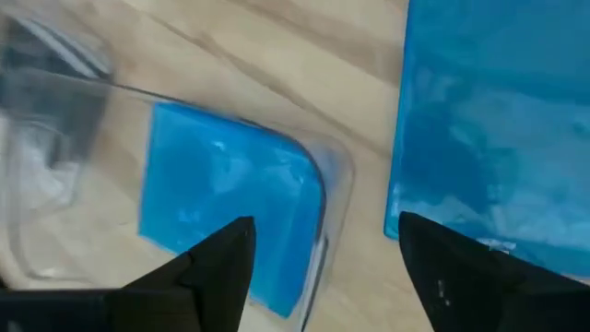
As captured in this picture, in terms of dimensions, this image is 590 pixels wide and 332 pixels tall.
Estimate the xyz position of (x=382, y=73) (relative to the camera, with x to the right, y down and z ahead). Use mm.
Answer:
(60, -69, 212)

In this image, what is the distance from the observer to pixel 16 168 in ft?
1.393

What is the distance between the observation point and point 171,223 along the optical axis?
271 millimetres

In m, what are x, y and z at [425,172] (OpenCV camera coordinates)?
(0.085, 0.002, 0.198)

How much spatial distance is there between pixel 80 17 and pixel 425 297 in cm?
42.5

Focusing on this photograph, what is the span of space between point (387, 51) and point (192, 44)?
0.177m

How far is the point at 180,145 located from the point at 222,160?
0.151ft

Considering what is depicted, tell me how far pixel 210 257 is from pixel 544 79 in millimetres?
200

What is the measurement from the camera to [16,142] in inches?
16.34

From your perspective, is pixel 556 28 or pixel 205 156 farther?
pixel 205 156

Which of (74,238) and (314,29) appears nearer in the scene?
(314,29)

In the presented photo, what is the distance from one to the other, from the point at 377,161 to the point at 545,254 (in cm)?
11.4

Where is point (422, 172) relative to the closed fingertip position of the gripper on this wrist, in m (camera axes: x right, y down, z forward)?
(0.073, -0.017, 0.089)

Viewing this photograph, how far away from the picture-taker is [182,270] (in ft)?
0.214

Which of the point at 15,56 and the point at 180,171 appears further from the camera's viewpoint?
the point at 15,56

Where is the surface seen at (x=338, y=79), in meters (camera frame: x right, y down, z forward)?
(0.031, -0.068, 0.225)

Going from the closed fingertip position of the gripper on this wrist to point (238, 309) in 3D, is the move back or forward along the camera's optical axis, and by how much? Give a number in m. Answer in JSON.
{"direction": "back", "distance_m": 0.023}

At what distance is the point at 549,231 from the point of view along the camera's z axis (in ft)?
0.566

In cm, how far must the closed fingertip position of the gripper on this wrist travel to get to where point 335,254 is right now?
14.6

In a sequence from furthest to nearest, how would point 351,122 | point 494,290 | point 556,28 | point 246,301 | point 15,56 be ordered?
point 15,56 → point 246,301 → point 351,122 → point 556,28 → point 494,290

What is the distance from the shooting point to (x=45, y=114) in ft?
1.224

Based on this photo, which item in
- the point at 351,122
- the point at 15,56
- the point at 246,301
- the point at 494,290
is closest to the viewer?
the point at 494,290

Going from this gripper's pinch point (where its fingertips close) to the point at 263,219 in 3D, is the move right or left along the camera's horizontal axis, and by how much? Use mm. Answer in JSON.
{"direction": "left", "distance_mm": 37}

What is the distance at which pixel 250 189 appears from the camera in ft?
0.768

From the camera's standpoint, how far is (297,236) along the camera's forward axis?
0.741 ft

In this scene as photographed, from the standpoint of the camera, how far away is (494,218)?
7.22 inches

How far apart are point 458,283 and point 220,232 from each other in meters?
0.065
